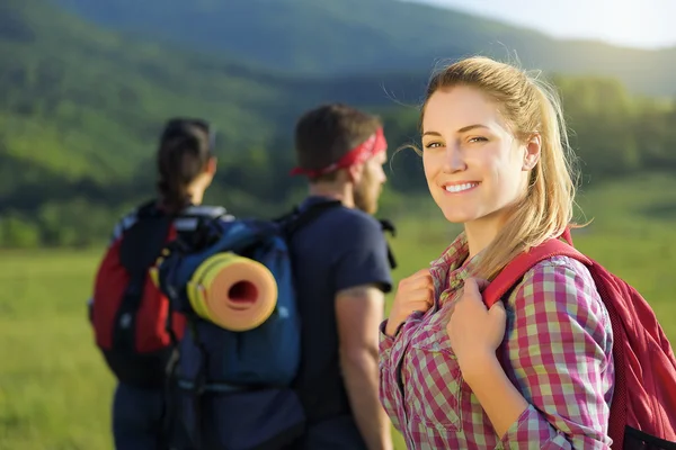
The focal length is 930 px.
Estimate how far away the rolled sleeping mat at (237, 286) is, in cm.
283.0
